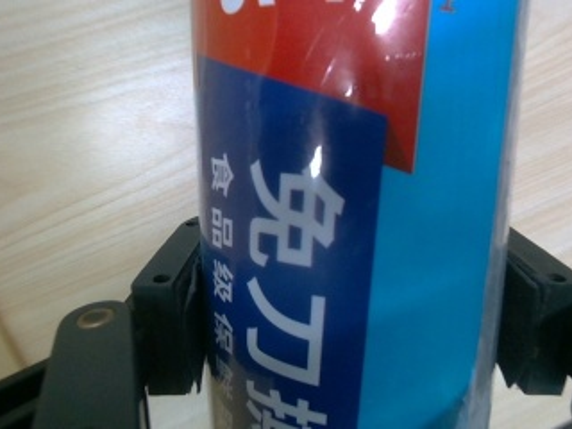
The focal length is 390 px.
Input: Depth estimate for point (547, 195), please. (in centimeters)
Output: 21.4
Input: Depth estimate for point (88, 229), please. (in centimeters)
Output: 17.6
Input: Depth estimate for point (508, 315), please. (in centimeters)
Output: 7.6
